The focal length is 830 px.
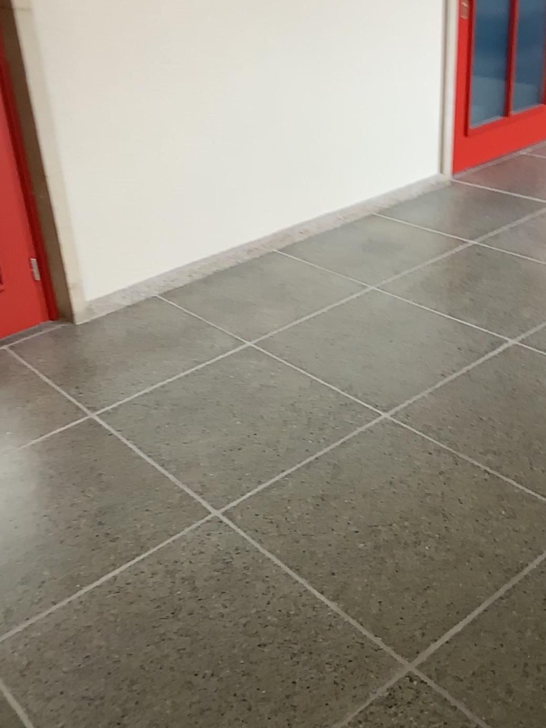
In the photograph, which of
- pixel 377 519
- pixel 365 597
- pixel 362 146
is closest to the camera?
pixel 365 597

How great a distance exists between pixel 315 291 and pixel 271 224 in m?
0.61

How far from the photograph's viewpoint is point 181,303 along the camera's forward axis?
349cm

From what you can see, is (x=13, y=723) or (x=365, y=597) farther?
(x=365, y=597)

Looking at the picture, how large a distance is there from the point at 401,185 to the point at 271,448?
7.68ft

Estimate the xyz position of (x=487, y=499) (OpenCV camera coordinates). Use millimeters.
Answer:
(580, 365, 2294)

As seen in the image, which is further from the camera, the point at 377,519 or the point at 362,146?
the point at 362,146

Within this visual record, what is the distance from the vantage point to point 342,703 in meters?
1.76

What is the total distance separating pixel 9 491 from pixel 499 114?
12.0ft

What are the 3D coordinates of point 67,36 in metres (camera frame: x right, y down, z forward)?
(-0.75, -1.19, 2.96)

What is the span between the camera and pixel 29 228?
10.5ft

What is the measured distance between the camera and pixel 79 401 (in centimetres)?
285

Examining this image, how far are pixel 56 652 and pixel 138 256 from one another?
76.4 inches

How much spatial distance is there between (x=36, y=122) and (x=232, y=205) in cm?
103

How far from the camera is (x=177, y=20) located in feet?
10.6

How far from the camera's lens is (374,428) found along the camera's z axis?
261 cm

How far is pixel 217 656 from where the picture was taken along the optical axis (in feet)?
6.17

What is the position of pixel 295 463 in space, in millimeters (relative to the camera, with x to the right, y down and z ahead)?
(66, 293, 2479)

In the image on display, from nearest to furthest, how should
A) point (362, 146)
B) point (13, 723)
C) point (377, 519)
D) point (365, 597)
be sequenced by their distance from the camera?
point (13, 723) → point (365, 597) → point (377, 519) → point (362, 146)

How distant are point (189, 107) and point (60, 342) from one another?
1.12 meters

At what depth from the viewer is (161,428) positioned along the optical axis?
8.78 feet

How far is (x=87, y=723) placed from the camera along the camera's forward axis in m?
1.75
